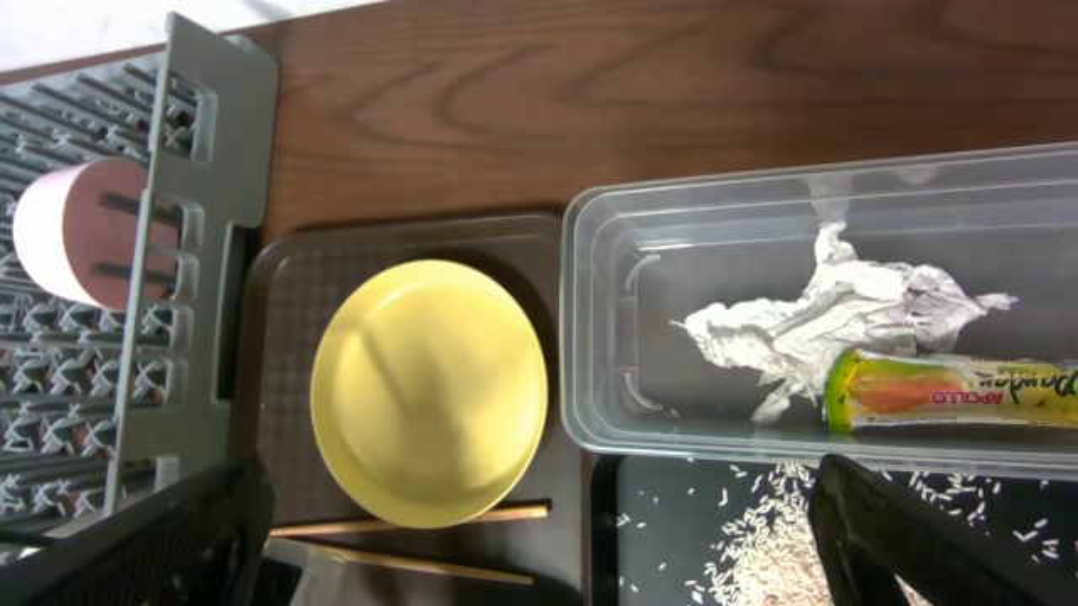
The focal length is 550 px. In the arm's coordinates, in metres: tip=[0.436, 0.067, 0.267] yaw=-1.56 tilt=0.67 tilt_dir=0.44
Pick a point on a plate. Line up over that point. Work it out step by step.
Plate: pixel (428, 377)
Where the gripper would land: (652, 434)
Offset right in the picture ≈ -0.171 m
Offset up in the picture ≈ 0.031 m
Picture right, in the arm's axes = (cos(yaw), sin(yaw)) = (cos(-1.56), sin(-1.56)) = (0.011, -1.000)
Picture up, in the arm's axes = (-sin(yaw), cos(yaw)) = (1.000, 0.011)
Move = offset right × picture right + offset up × picture up = -0.171 × (0.011, -1.000) + 0.031 × (1.000, 0.011) = (0.029, 0.171) m
New position = tip + move = (0.436, 0.067) + (0.029, 0.171) = (0.465, 0.238) m
Distance to move = √(0.029² + 0.171²) = 0.173 m
Already lined up (within 0.02 m)? 0.173 ≥ 0.02, so no
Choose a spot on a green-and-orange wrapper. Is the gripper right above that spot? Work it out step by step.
Green-and-orange wrapper: pixel (888, 389)
Where the gripper would land: (652, 434)
Offset right in the picture ≈ 0.117 m
Offset up in the picture ≈ 0.023 m
Picture right, in the arm's axes = (cos(yaw), sin(yaw)) = (cos(-1.56), sin(-1.56)) = (0.011, -1.000)
Picture up, in the arm's axes = (-sin(yaw), cos(yaw)) = (1.000, 0.011)
Move = offset right × picture right + offset up × picture up = 0.117 × (0.011, -1.000) + 0.023 × (1.000, 0.011) = (0.024, -0.117) m
New position = tip + move = (0.436, 0.067) + (0.024, -0.117) = (0.460, -0.050) m
Distance to move = √(0.024² + (-0.117)²) = 0.119 m
Lined up (within 0.02 m)? 0.119 ≥ 0.02, so no
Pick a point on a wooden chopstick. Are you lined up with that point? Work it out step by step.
Wooden chopstick: pixel (526, 512)
Where the gripper would land: (652, 434)
Offset right in the picture ≈ -0.095 m
Offset up in the picture ≈ -0.059 m
Picture right, in the arm's axes = (cos(yaw), sin(yaw)) = (cos(-1.56), sin(-1.56)) = (0.011, -1.000)
Picture up, in the arm's axes = (-sin(yaw), cos(yaw)) = (1.000, 0.011)
Move = offset right × picture right + offset up × picture up = -0.095 × (0.011, -1.000) + (-0.059) × (1.000, 0.011) = (-0.060, 0.094) m
New position = tip + move = (0.436, 0.067) + (-0.060, 0.094) = (0.376, 0.161) m
Distance to move = √((-0.060)² + 0.094²) = 0.112 m
Lined up (within 0.02 m)? 0.112 ≥ 0.02, so no
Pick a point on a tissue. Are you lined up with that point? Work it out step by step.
Tissue: pixel (885, 308)
Where the gripper would land: (652, 434)
Offset right in the picture ≈ 0.121 m
Offset up in the picture ≈ 0.066 m
Picture right, in the arm's axes = (cos(yaw), sin(yaw)) = (cos(-1.56), sin(-1.56)) = (0.011, -1.000)
Picture up, in the arm's axes = (-sin(yaw), cos(yaw)) = (1.000, 0.011)
Move = offset right × picture right + offset up × picture up = 0.121 × (0.011, -1.000) + 0.066 × (1.000, 0.011) = (0.067, -0.120) m
New position = tip + move = (0.436, 0.067) + (0.067, -0.120) = (0.503, -0.053) m
Distance to move = √(0.067² + (-0.120)²) = 0.137 m
Lined up (within 0.02 m)? 0.137 ≥ 0.02, so no
